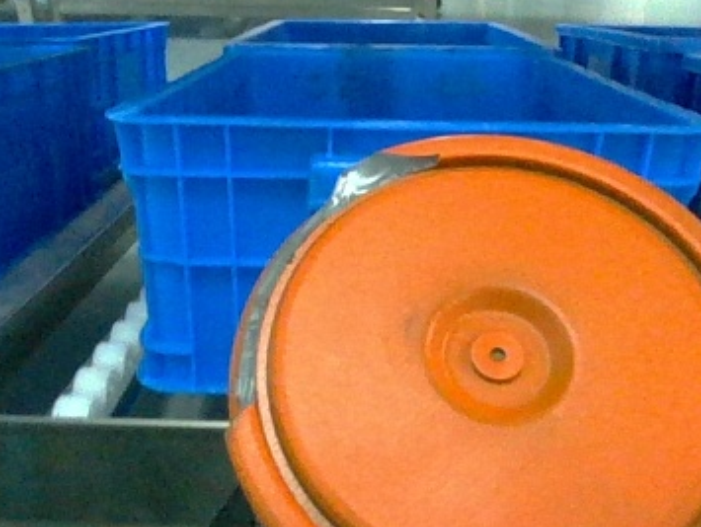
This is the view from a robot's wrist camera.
How far is the point at column 141, row 316 from where the picture was taken in inches?
Around 22.7 inches
In this picture, how far from the camera is the point at column 342, row 460 in inches?
Around 2.5 inches
Find the depth of the point at column 443, row 421. In inches, please.
Around 2.5 inches
Along the viewing direction, how far away is the point at column 218, row 194 in inches?
Around 16.2 inches
Tell me whether the point at column 188, row 255 is closer to the camera than the point at column 320, row 312.
Nope
depth from camera for the point at column 676, row 498
In inches, please.
Around 2.5 inches
Please compute the straight-line distance between the point at column 443, row 421 and the point at column 188, row 255. In inches, please.
Around 14.6 inches
